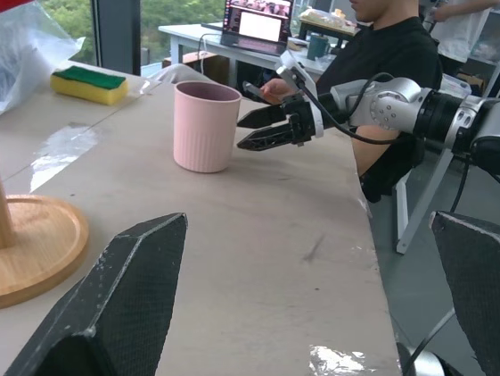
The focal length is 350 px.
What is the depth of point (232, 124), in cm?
42.8
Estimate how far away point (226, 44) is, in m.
1.40
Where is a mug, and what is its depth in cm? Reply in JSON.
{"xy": [205, 127], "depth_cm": 40.9}
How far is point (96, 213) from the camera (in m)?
0.34
